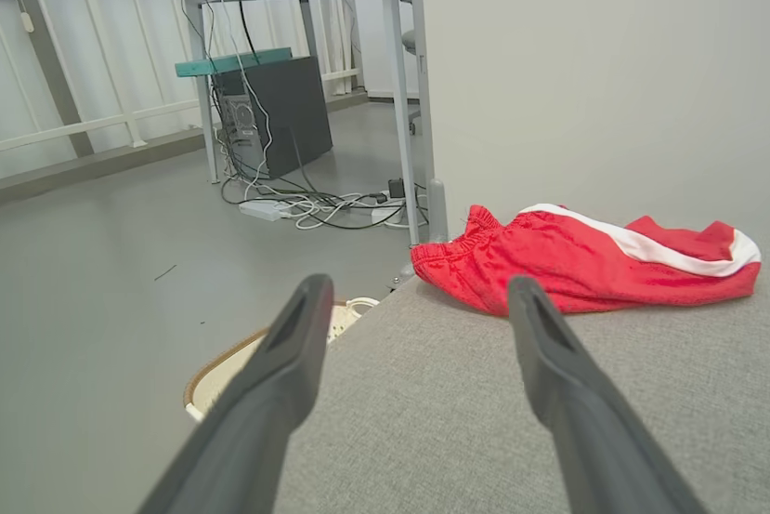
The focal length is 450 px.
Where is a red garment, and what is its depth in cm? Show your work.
Location: (606, 267)
Endpoints: (413, 262), (759, 253)
Apparent size = sqrt((759 - 413)^2 + (262 - 253)^2) = 346 px
Actual size ≈ 26.8 cm
Depth = focal length * actual size / apparent size = 450 * 26.8 / 346 = 34.9 cm
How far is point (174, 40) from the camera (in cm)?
252.0
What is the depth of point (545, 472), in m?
0.233
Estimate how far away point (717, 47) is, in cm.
64.1
